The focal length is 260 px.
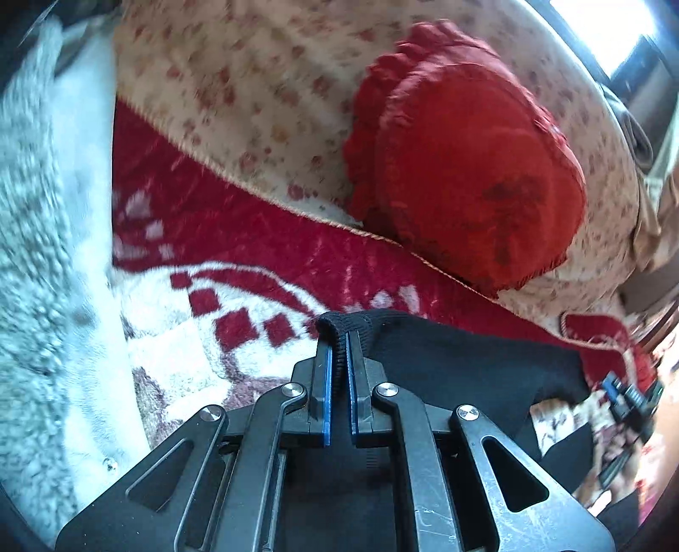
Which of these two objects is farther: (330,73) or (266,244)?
(330,73)

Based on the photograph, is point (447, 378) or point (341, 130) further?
point (341, 130)

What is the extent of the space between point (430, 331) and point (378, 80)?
0.884 feet

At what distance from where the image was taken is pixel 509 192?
0.795ft

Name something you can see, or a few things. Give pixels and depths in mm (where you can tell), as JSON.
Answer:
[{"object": "floral cover", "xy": [255, 85], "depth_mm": 264}, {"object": "round red frilled cushion", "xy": [467, 170], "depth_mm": 231}, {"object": "black pants", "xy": [467, 361], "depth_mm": 194}, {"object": "white fleecy garment", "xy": [34, 255]}]

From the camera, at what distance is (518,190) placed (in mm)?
239

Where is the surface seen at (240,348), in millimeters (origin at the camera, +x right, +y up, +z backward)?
(-64, -47, -162)

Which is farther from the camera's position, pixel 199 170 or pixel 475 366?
pixel 199 170

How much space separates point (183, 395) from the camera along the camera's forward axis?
0.128m

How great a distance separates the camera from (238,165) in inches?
11.82

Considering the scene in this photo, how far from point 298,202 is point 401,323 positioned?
8.57 inches

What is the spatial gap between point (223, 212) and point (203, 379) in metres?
0.151

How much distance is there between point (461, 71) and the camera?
18.3 centimetres

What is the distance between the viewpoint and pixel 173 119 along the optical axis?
23.1cm

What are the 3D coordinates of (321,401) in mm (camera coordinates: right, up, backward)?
(-5, -38, -75)

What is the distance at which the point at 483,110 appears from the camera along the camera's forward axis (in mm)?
197

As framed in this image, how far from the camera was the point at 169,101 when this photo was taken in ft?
0.729

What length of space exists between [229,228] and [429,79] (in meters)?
0.246
